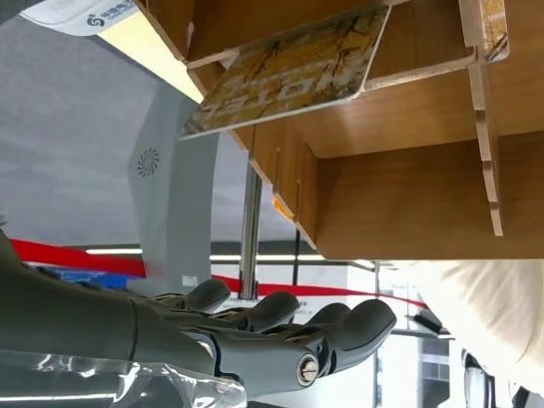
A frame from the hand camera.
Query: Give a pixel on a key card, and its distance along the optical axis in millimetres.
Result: column 289, row 71, 124 mm
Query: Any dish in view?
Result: No.
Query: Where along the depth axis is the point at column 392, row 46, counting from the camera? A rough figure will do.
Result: Looks like 152 mm.
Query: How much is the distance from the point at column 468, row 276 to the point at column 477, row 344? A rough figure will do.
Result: Estimated: 119 mm.
